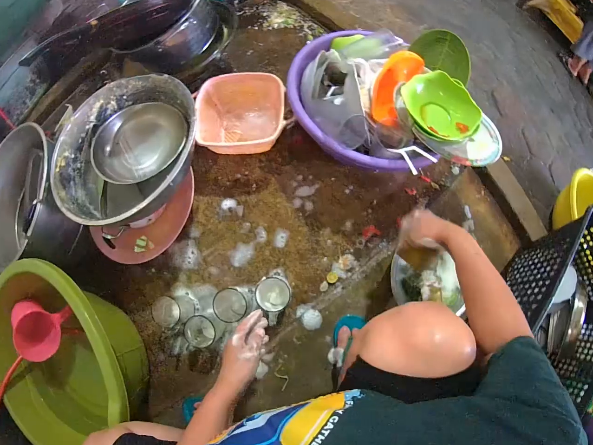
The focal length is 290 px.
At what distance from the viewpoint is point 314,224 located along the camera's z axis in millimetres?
713

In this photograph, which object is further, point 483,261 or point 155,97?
point 155,97

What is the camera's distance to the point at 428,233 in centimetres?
43.6

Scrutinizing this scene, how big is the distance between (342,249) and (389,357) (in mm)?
428

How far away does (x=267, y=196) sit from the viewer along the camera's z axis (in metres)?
0.73

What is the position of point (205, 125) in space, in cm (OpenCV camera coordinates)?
(-23.1, -24.9, 67.4)

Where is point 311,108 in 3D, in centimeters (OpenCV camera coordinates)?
(3.4, -25.0, 59.4)

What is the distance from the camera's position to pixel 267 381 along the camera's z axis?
1.958 ft

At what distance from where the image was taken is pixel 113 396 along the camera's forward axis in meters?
0.35

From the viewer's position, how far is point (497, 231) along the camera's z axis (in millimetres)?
693

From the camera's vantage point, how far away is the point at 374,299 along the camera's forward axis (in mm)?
645

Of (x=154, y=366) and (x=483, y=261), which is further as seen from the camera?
(x=154, y=366)

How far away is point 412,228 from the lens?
1.523 feet

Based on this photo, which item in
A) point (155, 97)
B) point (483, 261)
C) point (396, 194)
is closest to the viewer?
point (483, 261)

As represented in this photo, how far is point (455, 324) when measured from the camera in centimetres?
27.7

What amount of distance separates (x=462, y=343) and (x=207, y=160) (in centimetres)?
70.7

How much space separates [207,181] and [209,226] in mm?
122

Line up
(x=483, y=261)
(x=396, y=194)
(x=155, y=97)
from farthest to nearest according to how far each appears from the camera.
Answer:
(x=396, y=194) > (x=155, y=97) > (x=483, y=261)

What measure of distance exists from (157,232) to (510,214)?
1085 mm

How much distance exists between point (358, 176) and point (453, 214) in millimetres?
291

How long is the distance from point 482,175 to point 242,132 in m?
0.71

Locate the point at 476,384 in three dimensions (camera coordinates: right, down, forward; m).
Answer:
(0.194, 0.171, 0.224)
